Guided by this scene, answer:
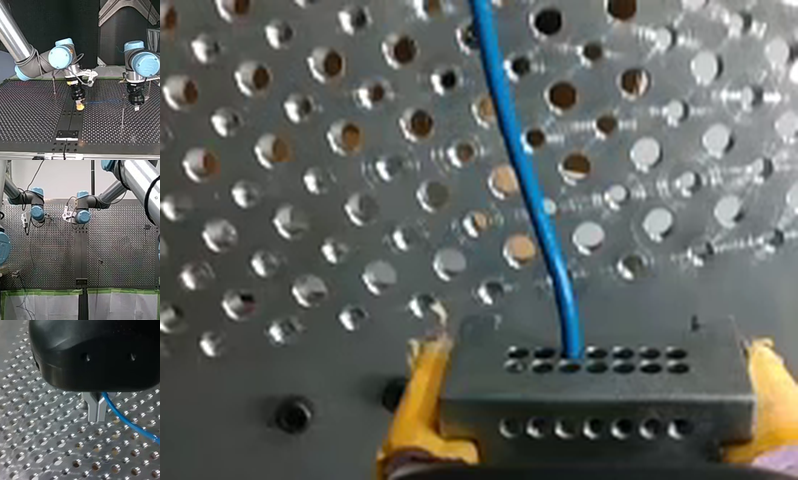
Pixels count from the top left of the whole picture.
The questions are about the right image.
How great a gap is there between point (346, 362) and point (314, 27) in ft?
0.304

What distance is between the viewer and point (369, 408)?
25.6 cm

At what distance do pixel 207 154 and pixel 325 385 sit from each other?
7.2cm

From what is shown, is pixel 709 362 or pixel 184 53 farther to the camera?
pixel 184 53

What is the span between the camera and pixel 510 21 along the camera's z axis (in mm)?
233

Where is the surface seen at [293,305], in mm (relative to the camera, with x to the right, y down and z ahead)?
(-52, 18, 253)

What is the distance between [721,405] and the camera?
0.105 meters

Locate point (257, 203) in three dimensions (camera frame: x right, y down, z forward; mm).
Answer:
(-61, -10, 249)

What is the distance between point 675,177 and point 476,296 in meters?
0.065

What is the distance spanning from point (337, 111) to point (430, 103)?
2.5 cm

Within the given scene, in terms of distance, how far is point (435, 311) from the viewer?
249 mm

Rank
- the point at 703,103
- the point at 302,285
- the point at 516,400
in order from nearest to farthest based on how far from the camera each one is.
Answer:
1. the point at 516,400
2. the point at 703,103
3. the point at 302,285

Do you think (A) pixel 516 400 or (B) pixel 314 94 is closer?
(A) pixel 516 400

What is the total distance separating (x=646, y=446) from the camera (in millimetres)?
107

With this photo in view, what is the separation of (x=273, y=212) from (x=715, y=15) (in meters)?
0.132

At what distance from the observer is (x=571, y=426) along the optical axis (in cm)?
10.7

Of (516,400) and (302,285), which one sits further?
(302,285)

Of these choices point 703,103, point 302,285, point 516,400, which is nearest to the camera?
point 516,400

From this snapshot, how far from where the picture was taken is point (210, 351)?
10.19 inches

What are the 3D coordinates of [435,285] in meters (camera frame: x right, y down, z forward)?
(-0.012, 0.013, 0.248)

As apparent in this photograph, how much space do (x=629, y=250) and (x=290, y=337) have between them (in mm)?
99

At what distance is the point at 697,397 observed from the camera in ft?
0.344

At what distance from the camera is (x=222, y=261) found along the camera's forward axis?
0.830 feet
